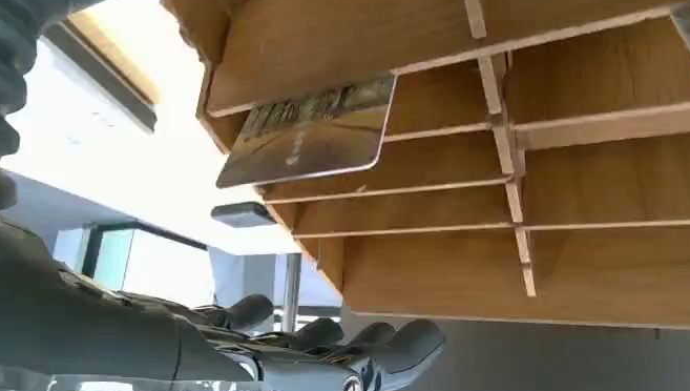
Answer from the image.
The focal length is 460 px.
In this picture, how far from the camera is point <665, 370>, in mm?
Its depth is about 256 millimeters.
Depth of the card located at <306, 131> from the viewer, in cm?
Roughly 13.9 centimeters from the viewpoint.
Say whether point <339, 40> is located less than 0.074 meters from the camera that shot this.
no
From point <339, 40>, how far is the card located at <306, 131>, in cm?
3.6 centimeters or so.
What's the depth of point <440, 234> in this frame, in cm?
I'd say 24.2 centimeters.
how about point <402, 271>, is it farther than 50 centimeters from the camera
no
